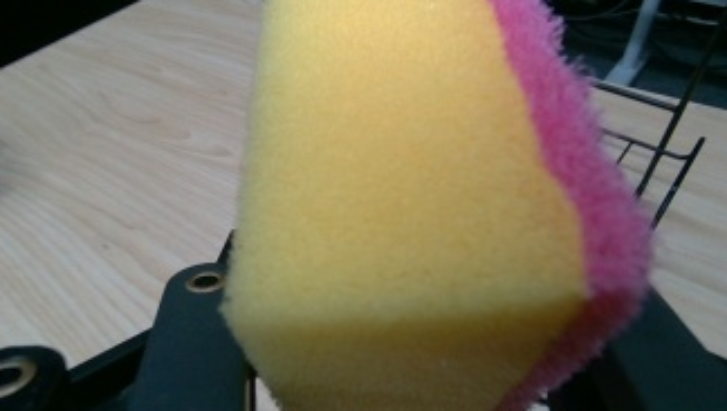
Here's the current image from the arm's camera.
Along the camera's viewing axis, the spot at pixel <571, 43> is 168 centimeters out.
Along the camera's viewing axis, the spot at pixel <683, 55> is 155 centimeters out.
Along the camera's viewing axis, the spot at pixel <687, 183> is 33 centimeters out.
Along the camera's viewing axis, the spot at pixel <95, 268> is 32 centimeters out.
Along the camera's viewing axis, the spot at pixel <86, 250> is 33 centimeters out.
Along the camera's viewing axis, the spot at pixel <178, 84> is 47 centimeters out.
